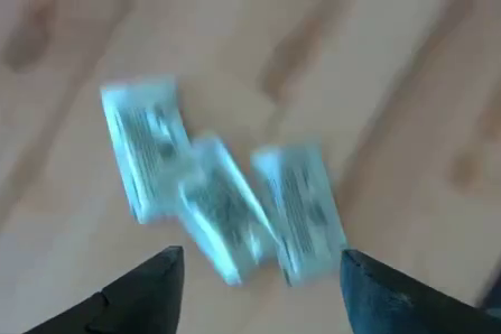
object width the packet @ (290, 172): 32 millimeters.
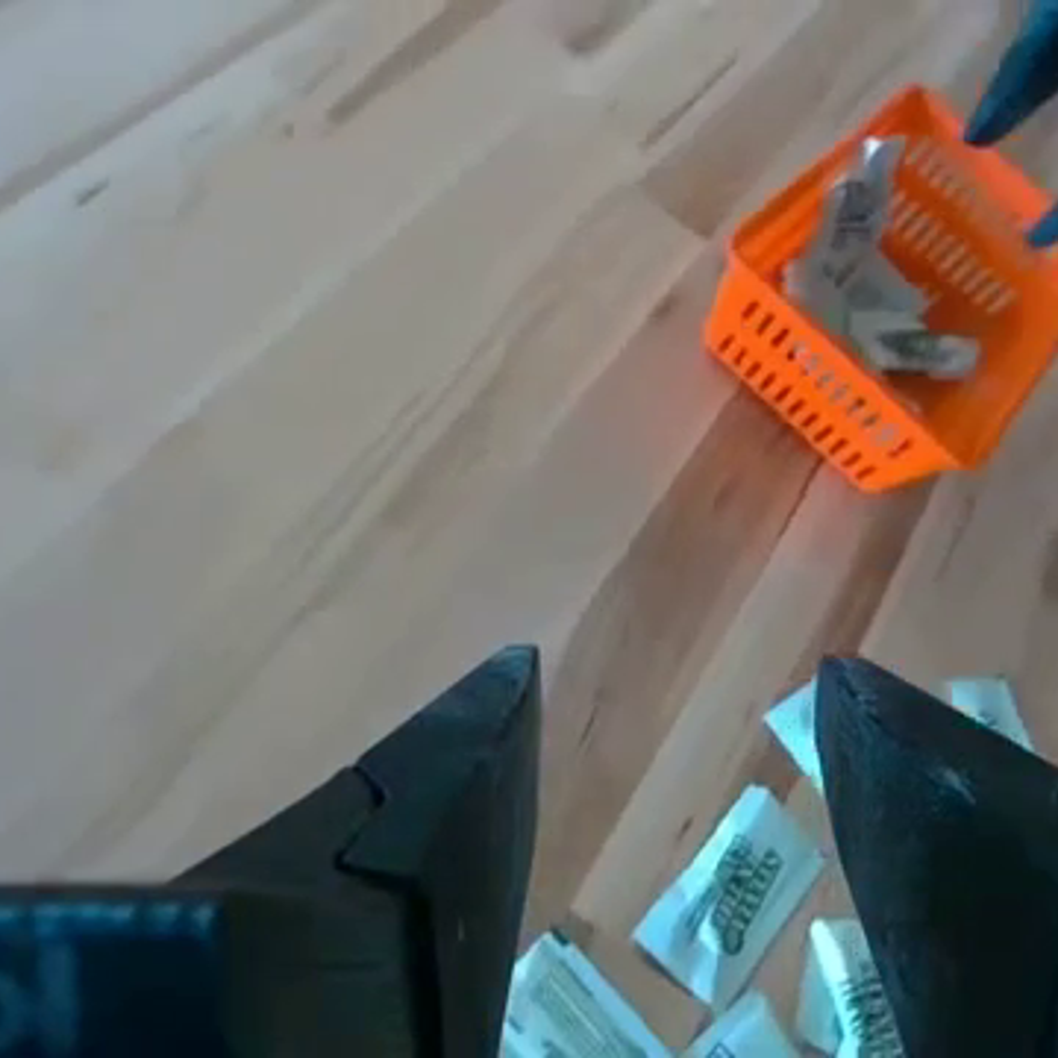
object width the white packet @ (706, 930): 34 millimeters.
